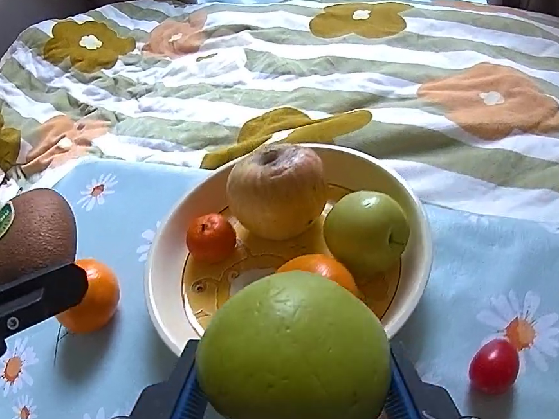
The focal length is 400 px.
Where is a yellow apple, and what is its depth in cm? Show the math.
Pixel: (275, 189)
Endpoints: (235, 218), (323, 163)
Size in the image = √((323 − 235)² + (218 − 163)²) = 104 px
Real size ≈ 7.1 cm
Depth = focal length × real size / size in the image = 400 × 7.1 / 104 = 27.3 cm
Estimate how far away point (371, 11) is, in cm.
90.9
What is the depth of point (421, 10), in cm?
87.0
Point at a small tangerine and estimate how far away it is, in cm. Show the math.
Pixel: (211, 238)
Endpoints: (203, 215), (219, 263)
Size in the image = √((219 − 203)² + (263 − 215)²) = 51 px
Real size ≈ 3.8 cm
Depth = focal length × real size / size in the image = 400 × 3.8 / 51 = 29.8 cm
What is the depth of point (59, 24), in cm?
98.9
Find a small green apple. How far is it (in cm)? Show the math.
Pixel: (365, 231)
Endpoints: (338, 200), (398, 262)
Size in the image = √((398 − 338)² + (262 − 200)²) = 86 px
Real size ≈ 5.5 cm
Depth = focal length × real size / size in the image = 400 × 5.5 / 86 = 25.6 cm
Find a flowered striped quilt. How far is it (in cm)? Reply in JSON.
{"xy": [356, 83], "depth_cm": 74.3}
